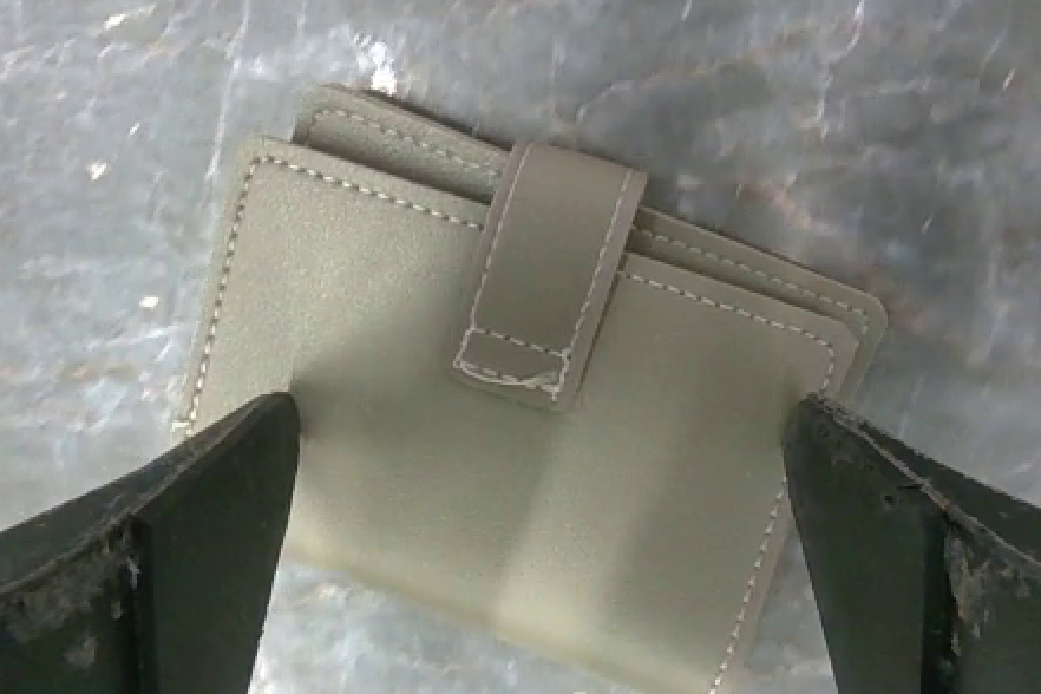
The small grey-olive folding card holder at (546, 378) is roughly 103 millimetres across.
